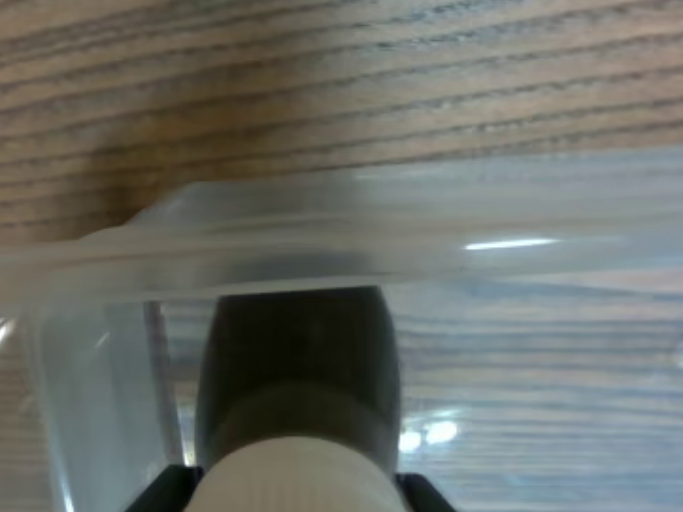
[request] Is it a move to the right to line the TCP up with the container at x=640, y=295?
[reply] Yes.
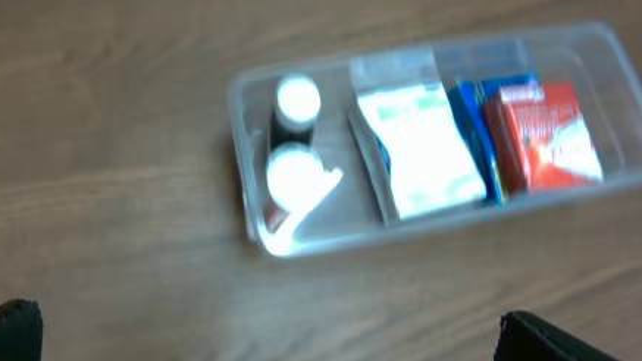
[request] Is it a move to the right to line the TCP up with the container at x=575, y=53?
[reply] Yes.
